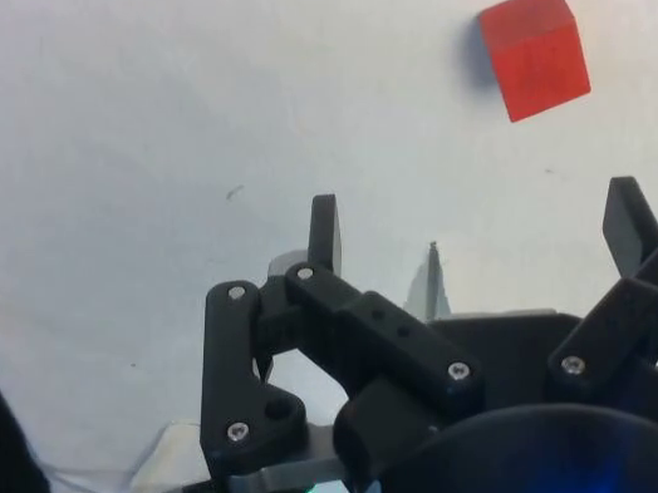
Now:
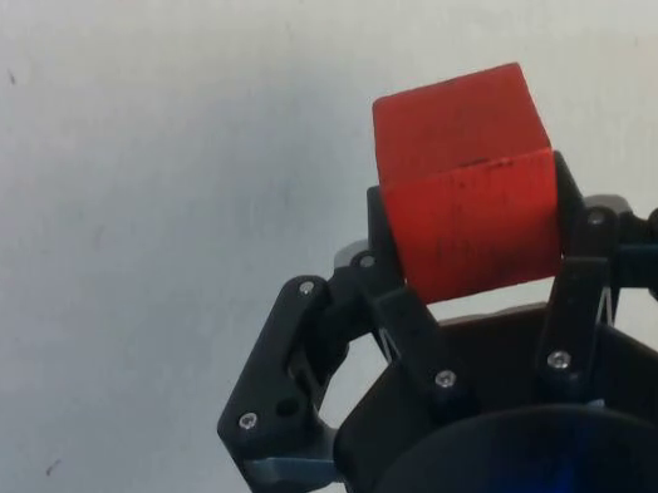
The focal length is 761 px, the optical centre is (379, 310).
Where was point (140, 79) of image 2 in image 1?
out of view
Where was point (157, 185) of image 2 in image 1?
out of view
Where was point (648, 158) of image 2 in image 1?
out of view
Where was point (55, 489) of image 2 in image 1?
[235, 214]
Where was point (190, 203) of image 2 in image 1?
out of view
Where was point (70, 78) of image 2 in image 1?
out of view
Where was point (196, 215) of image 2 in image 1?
out of view
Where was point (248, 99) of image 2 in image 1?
out of view
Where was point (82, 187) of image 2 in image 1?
out of view
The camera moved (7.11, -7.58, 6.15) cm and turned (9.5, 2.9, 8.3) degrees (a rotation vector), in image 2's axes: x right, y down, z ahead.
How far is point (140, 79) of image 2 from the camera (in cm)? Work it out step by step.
In image 1: out of view, so can't triangulate
Depth by eye ≈ 35.7 cm
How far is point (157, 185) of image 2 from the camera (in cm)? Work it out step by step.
In image 1: out of view, so can't triangulate
Depth by eye ≈ 38.8 cm
